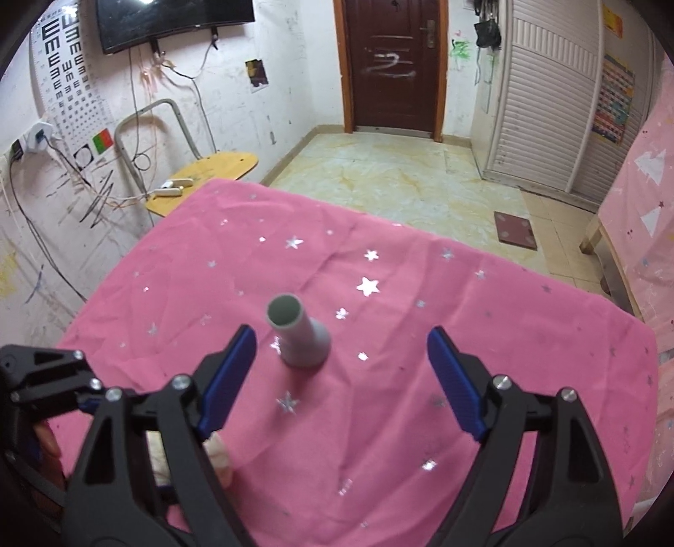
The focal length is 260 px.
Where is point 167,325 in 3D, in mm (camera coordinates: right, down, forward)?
(-140, 48, 170)

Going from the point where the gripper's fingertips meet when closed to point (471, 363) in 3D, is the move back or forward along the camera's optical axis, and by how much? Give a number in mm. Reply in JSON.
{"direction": "back", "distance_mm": 46}

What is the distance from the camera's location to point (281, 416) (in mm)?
127

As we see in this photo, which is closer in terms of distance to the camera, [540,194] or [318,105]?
[540,194]

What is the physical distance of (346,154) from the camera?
6.366 ft

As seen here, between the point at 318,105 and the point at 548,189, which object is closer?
the point at 548,189

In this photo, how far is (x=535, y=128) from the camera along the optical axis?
1172mm

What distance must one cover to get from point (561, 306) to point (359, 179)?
164.7cm

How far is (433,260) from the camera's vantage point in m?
0.192

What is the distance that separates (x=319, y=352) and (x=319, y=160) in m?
1.965

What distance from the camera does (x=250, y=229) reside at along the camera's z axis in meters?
0.232

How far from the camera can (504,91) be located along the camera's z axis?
1087 millimetres

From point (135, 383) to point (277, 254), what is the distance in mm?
161

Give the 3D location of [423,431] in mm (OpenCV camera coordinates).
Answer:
(45, 91, 116)

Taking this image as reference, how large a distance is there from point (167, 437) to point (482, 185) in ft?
6.377

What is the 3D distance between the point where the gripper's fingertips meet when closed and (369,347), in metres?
0.032

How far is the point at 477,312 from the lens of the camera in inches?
6.31

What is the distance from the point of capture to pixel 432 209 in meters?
1.419

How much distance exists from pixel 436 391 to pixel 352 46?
8.047ft

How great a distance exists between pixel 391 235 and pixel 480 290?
8.4 cm

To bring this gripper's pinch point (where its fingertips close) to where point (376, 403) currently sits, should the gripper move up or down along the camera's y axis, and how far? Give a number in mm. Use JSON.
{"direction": "down", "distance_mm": 41}

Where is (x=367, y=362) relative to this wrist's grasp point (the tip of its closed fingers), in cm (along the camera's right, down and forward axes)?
(1.5, 2.1, 1.8)

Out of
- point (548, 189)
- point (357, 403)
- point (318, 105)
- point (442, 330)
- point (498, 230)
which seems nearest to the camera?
point (442, 330)

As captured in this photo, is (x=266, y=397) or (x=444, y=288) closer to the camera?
(x=266, y=397)

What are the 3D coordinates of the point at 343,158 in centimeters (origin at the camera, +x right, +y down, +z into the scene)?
(1.4, -82.7, 189.3)

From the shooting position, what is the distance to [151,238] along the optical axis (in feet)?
0.806

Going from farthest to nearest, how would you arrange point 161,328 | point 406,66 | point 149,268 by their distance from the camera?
point 406,66 > point 149,268 > point 161,328
